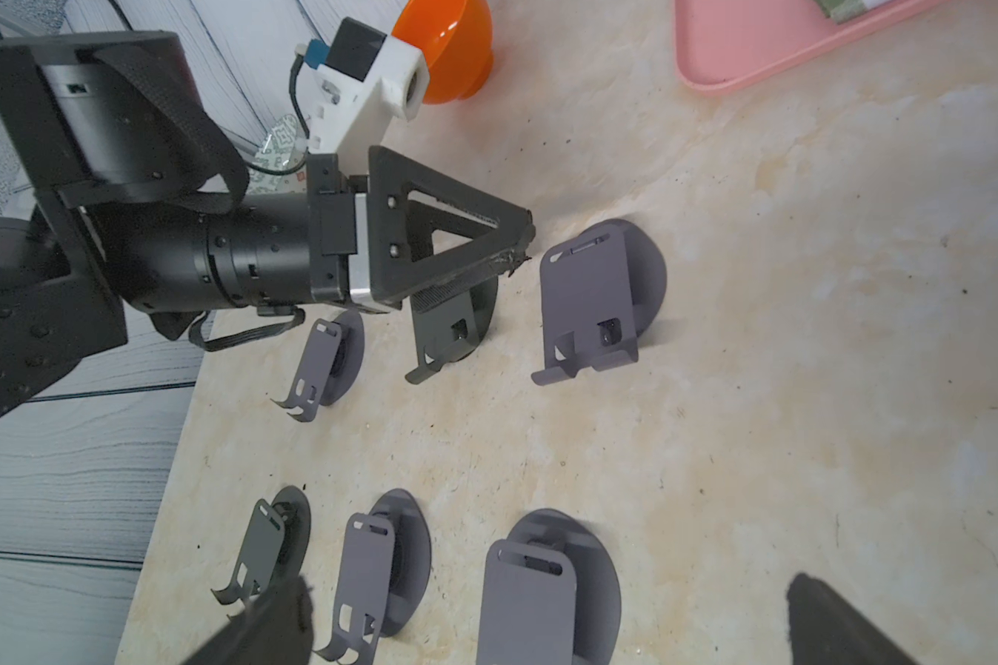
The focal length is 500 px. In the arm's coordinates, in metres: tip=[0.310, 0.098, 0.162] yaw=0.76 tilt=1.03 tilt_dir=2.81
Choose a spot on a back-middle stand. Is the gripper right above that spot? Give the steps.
Back-middle stand: pixel (456, 321)
Spot straight below the gripper: (775, 565)
Offset right in the image ≈ -0.185 m
Offset up in the image ≈ 0.137 m
Image right, in the arm's axes = (cos(yaw), sin(yaw)) = (cos(0.76), sin(0.76)) = (0.725, 0.689)
Image up, in the arm's axes = (-sin(yaw), cos(yaw)) = (-0.689, 0.725)
Move = offset right × image right + offset up × image up = -0.185 × (0.725, 0.689) + 0.137 × (-0.689, 0.725) = (-0.229, -0.028) m
New position = tip + move = (0.310, 0.098) + (-0.229, -0.028) = (0.081, 0.070) m
Distance to move = √((-0.229)² + (-0.028)²) = 0.231 m
Lined up (within 0.02 m)? 0.231 ≥ 0.02, so no
